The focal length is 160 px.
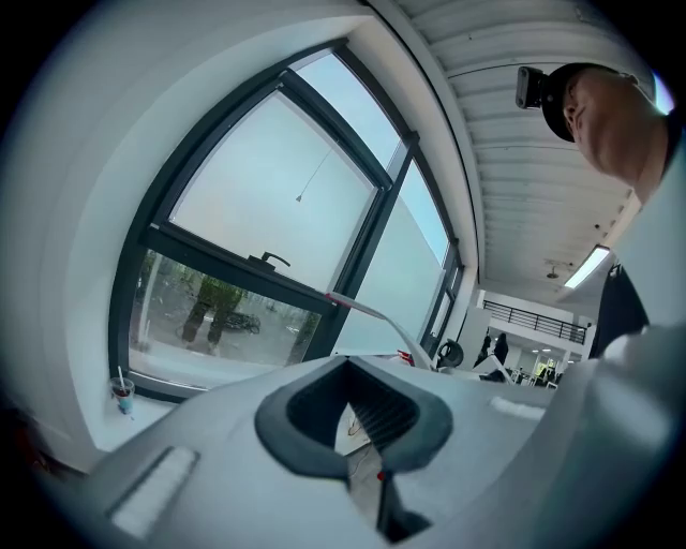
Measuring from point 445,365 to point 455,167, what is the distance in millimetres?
1733

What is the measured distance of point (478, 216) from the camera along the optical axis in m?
1.711

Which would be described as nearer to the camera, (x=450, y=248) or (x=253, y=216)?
(x=253, y=216)

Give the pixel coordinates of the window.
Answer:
(268,205)

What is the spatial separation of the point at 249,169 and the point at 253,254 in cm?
34.8

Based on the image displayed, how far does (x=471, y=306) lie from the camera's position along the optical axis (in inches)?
103.60

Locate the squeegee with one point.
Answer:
(370,310)

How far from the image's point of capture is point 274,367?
2.616ft

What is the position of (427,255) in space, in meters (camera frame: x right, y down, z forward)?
(0.927, -0.221, 1.717)

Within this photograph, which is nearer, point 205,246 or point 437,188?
point 205,246

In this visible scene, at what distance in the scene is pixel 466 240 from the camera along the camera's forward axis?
216.1cm

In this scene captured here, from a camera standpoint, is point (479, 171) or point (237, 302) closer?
point (237, 302)

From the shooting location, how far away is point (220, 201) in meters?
0.486

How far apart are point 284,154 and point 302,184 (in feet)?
0.523

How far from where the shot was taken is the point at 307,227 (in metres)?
0.740

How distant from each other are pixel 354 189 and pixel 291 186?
0.382 metres

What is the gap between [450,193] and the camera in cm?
151.9

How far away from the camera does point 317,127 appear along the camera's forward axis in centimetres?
63.4

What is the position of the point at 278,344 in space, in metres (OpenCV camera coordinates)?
(-0.361, 0.374, 0.789)
